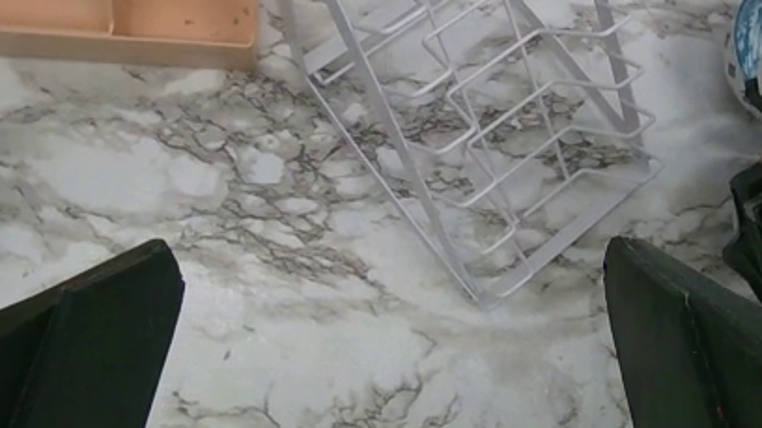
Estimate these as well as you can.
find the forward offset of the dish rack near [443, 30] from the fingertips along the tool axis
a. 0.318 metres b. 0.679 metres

a

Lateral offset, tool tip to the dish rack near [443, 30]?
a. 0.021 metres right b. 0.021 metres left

a

